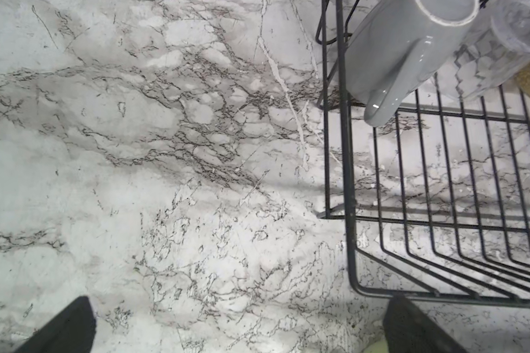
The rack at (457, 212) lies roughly 31.2 centimeters from the fingertips.
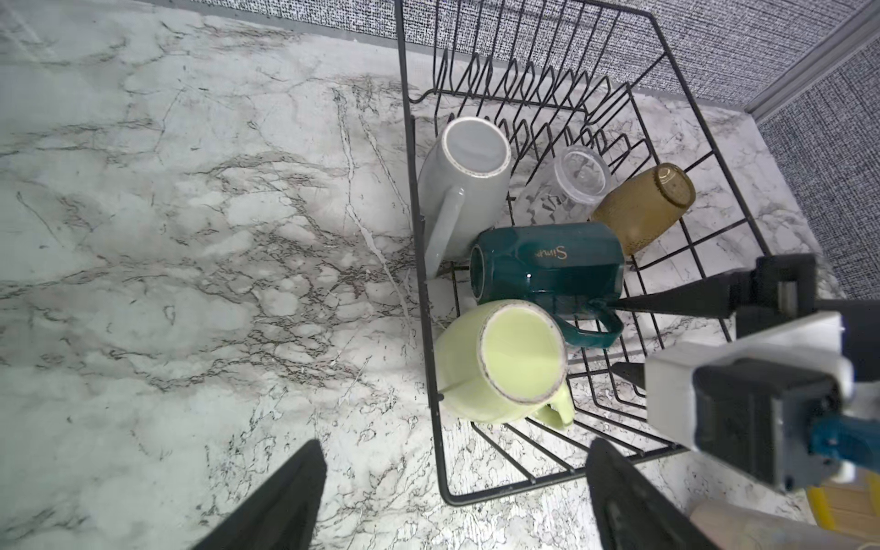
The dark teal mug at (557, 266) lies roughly 14.5 centimeters from the fingertips.
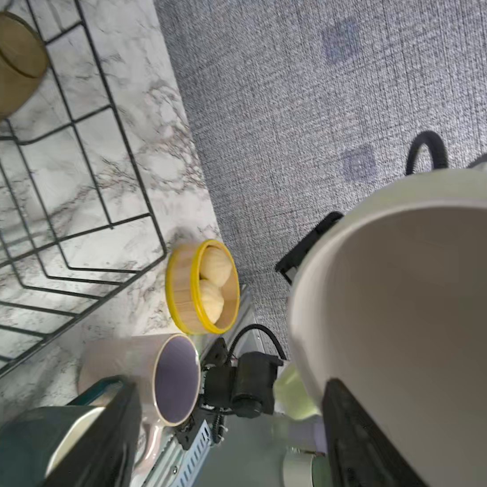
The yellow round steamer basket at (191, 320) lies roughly 41.6 centimeters from the fingertips.
